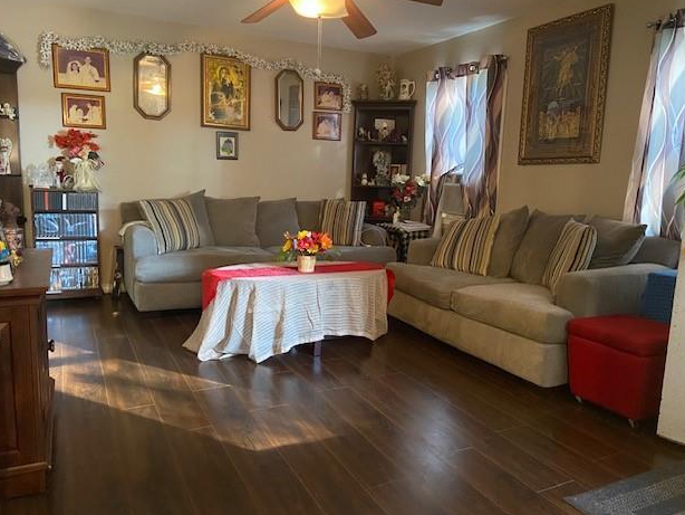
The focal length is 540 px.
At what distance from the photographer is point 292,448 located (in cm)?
232

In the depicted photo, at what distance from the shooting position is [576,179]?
4043 millimetres

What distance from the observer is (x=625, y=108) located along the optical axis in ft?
12.1

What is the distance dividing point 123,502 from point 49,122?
12.7ft

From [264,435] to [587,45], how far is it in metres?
3.47

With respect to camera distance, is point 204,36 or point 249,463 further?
point 204,36

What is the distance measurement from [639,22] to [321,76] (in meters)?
3.11

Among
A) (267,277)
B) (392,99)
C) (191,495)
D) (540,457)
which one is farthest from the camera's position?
(392,99)

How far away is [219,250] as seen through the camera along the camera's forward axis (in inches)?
184

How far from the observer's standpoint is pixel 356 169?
603 cm

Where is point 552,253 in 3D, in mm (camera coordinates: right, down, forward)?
(1420, -30, 3644)

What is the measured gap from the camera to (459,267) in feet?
13.7

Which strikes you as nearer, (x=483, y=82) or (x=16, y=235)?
(x=16, y=235)

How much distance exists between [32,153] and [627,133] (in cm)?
470

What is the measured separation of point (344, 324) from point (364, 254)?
141 cm

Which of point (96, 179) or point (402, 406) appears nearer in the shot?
point (402, 406)

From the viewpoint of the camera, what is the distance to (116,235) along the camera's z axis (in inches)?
199

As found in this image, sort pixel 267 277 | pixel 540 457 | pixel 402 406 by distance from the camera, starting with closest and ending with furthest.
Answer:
1. pixel 540 457
2. pixel 402 406
3. pixel 267 277

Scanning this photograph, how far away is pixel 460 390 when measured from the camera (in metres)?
3.03

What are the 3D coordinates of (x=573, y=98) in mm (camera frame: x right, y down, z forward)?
(1725, -1181, 4025)

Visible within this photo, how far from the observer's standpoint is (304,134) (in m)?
5.79

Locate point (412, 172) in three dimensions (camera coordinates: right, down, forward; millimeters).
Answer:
(762, -926, 5895)

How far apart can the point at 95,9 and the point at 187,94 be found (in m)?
1.01
